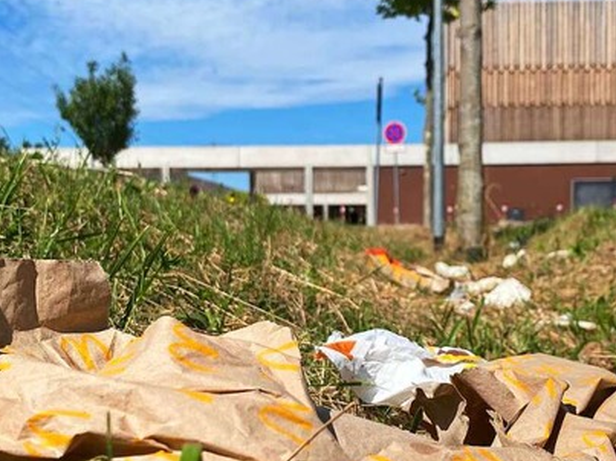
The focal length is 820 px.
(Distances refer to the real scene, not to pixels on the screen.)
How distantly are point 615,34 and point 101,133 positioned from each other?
1885cm

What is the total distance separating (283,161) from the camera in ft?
92.3

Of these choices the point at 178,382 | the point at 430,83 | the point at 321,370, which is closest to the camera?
the point at 178,382

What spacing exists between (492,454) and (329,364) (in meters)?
0.93

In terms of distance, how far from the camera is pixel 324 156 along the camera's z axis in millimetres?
28153

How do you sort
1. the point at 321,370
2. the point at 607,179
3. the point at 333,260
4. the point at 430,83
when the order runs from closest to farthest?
1. the point at 321,370
2. the point at 333,260
3. the point at 430,83
4. the point at 607,179

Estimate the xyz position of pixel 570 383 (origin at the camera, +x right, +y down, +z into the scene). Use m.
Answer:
(0.60, 0.35, 1.83)

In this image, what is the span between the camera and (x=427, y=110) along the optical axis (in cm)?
1552

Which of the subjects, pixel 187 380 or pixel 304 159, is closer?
pixel 187 380

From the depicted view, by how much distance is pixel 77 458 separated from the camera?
3.96 feet

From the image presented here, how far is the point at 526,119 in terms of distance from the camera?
30.5 metres

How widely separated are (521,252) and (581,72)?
82.7 feet

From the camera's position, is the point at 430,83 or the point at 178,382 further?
the point at 430,83

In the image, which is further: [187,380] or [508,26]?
[508,26]

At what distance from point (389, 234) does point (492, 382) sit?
10505mm

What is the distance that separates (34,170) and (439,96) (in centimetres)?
778

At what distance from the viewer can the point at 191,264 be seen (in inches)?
117

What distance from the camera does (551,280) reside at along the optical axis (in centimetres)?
587

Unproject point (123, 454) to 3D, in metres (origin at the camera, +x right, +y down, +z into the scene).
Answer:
(-0.26, 0.32, 1.18)

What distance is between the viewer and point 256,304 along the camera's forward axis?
2.91 metres

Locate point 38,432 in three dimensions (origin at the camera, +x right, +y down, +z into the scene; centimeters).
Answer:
(-39, 29, 120)

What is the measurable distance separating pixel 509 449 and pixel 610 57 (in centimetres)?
3175

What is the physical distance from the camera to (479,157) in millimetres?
8846
